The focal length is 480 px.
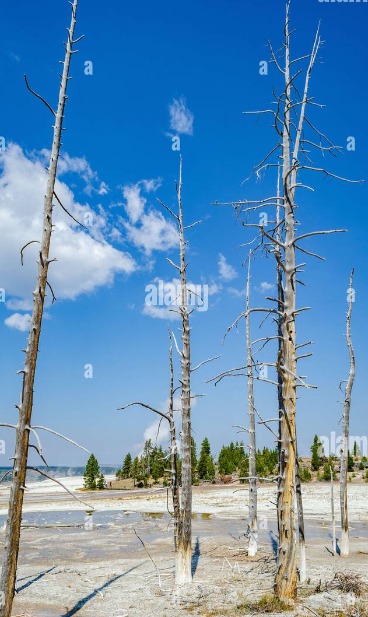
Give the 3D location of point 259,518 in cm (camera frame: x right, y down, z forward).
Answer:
(523, 1452, 3252)

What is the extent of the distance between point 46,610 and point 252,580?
19.6 feet

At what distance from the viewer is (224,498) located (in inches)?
1848

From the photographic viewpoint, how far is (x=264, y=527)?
93.7 feet

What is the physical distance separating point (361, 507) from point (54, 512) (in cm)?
2479

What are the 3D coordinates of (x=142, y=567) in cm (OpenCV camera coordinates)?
(-153, 942, 1704)

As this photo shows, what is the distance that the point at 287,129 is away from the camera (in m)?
13.3

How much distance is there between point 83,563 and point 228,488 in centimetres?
3806

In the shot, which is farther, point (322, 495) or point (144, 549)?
point (322, 495)

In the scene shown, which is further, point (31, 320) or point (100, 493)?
point (100, 493)

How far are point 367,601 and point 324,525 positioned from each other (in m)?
18.9

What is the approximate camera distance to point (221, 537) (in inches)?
935

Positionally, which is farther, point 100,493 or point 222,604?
point 100,493

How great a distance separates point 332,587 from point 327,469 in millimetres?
55689

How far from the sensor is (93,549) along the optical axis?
71.6ft

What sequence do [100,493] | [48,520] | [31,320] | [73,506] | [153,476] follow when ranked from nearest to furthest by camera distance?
[31,320] → [48,520] → [73,506] → [100,493] → [153,476]

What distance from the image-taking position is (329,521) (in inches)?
1243

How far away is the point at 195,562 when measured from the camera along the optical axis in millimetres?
17243

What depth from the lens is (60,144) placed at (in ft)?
32.0

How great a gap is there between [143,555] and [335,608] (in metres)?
10.8

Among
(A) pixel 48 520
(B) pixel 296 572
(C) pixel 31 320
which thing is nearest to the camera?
(C) pixel 31 320

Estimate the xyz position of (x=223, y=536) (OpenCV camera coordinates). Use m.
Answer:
(2.03, 11.82, 24.38)

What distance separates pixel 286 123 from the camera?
43.9 feet
